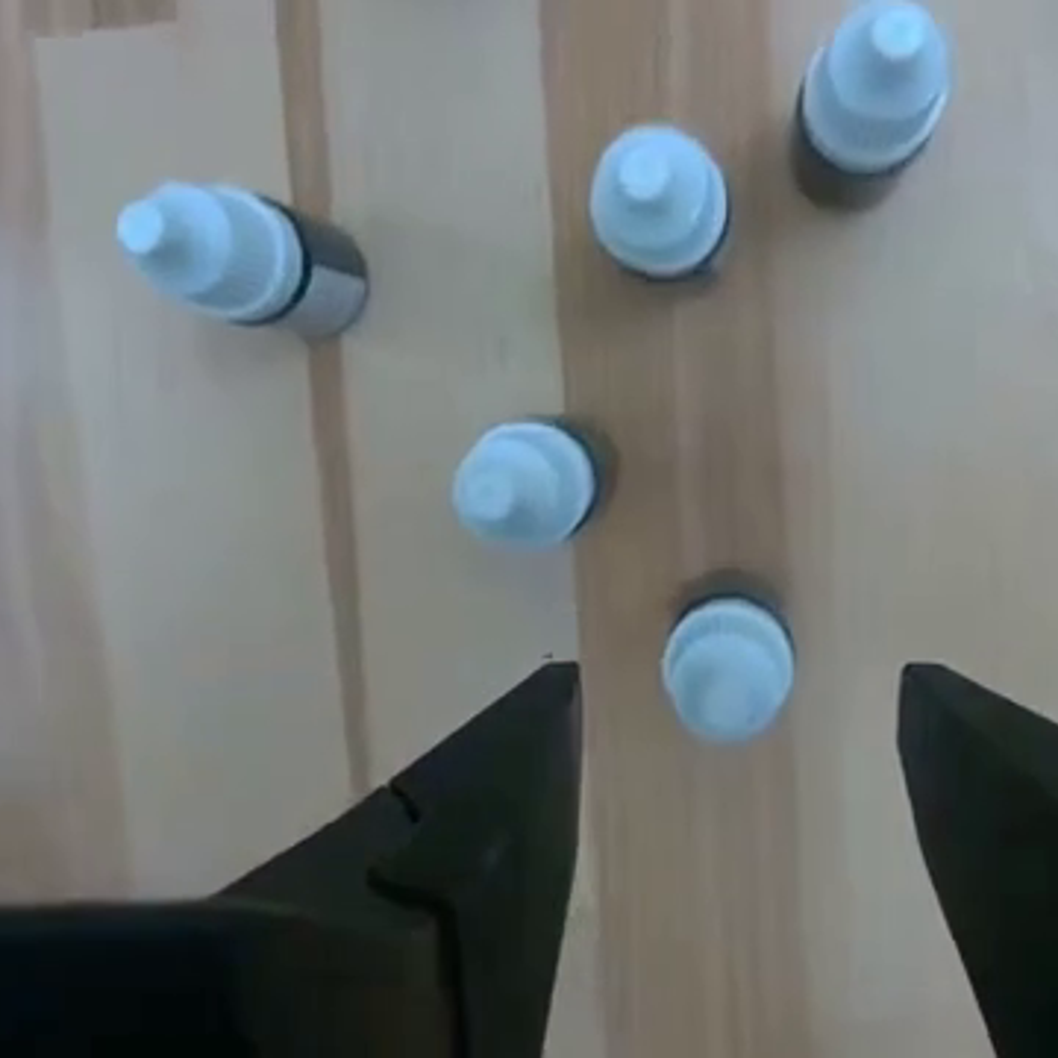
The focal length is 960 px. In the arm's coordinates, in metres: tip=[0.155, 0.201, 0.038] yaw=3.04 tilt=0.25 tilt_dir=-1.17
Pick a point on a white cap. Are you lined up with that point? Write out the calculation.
White cap: pixel (656, 195)
Going straight down, the gripper lands at: (743, 667)
Gap right in the picture ≈ -0.011 m
Gap up in the picture ≈ 0.057 m
Picture right, in the arm's axes = (cos(yaw), sin(yaw)) = (cos(3.04), sin(3.04)) = (-0.995, 0.101)
Picture up, in the arm's axes = (-sin(yaw), cos(yaw)) = (-0.101, -0.995)
Move = gap right × picture right + gap up × picture up = -0.011 × (-0.995, 0.101) + 0.057 × (-0.101, -0.995) = (0.005, -0.058) m
New position = tip + move = (0.155, 0.201) + (0.005, -0.058) = (0.160, 0.143) m
Length of the move = √(0.005² + (-0.058)²) = 0.058 m
Lined up (within 0.02 m)? 0.058 ≥ 0.02, so no
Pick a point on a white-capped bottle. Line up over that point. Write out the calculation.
White-capped bottle: pixel (524, 486)
Going straight down, the gripper lands at: (743, 667)
Gap right in the picture ≈ -0.027 m
Gap up in the picture ≈ 0.023 m
Picture right, in the arm's axes = (cos(yaw), sin(yaw)) = (cos(3.04), sin(3.04)) = (-0.995, 0.101)
Picture up, in the arm's axes = (-sin(yaw), cos(yaw)) = (-0.101, -0.995)
Move = gap right × picture right + gap up × picture up = -0.027 × (-0.995, 0.101) + 0.023 × (-0.101, -0.995) = (0.025, -0.026) m
New position = tip + move = (0.155, 0.201) + (0.025, -0.026) = (0.180, 0.175) m
Length of the move = √(0.025² + (-0.026)²) = 0.036 m
Already lined up (within 0.02 m)? 0.036 ≥ 0.02, so no
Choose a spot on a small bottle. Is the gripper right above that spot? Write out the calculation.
Small bottle: pixel (230, 254)
Going straight down, the gripper lands at: (743, 667)
Gap right in the picture ≈ -0.066 m
Gap up in the picture ≈ 0.052 m
Picture right, in the arm's axes = (cos(yaw), sin(yaw)) = (cos(3.04), sin(3.04)) = (-0.995, 0.101)
Picture up, in the arm's axes = (-sin(yaw), cos(yaw)) = (-0.101, -0.995)
Move = gap right × picture right + gap up × picture up = -0.066 × (-0.995, 0.101) + 0.052 × (-0.101, -0.995) = (0.060, -0.058) m
New position = tip + move = (0.155, 0.201) + (0.060, -0.058) = (0.215, 0.143) m
Length of the move = √(0.060² + (-0.058)²) = 0.083 m
Lined up (within 0.02 m)? 0.083 ≥ 0.02, so no
